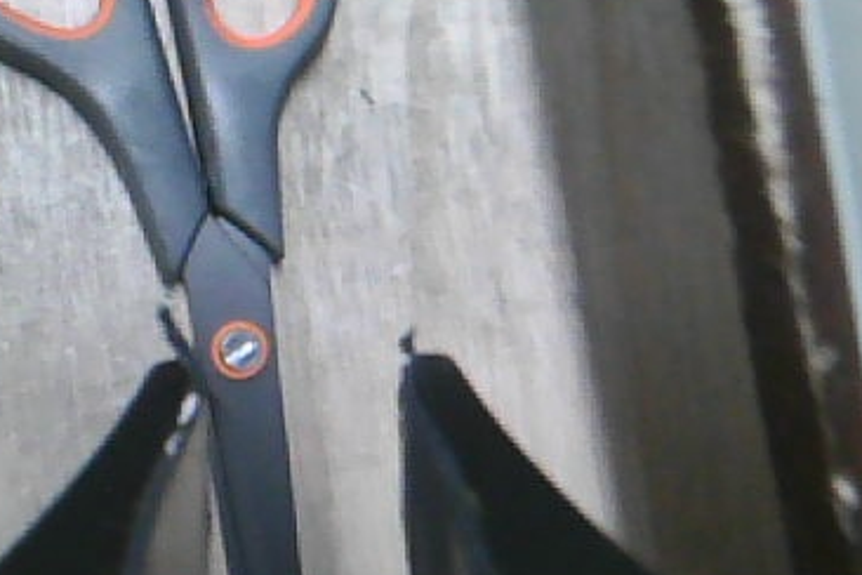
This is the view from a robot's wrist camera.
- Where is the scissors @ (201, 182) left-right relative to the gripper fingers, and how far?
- Left 2.0 cm
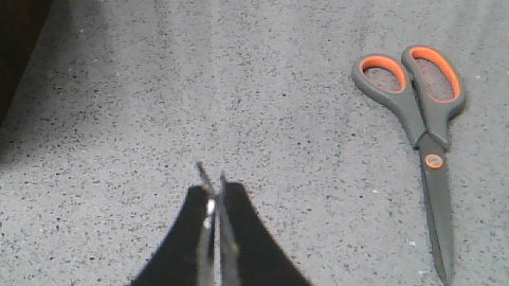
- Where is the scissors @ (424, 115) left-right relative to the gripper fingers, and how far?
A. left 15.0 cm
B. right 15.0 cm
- B
